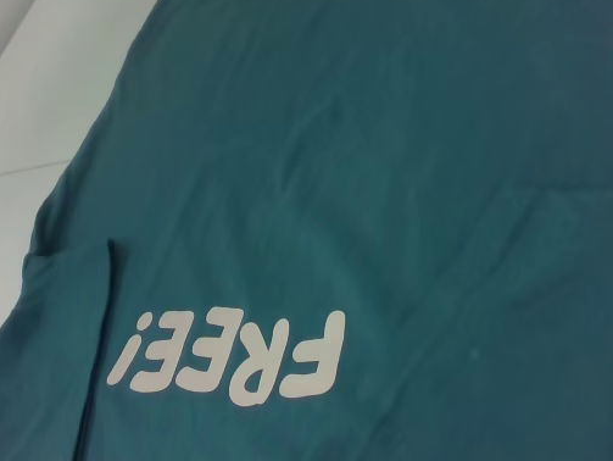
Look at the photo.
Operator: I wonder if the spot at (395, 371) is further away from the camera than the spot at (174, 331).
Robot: no
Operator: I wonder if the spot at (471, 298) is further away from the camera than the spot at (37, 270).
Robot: no
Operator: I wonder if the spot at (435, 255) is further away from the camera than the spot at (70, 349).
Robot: no
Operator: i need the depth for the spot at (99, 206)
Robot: Depth: 60 centimetres.
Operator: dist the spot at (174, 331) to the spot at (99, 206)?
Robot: ~18 centimetres
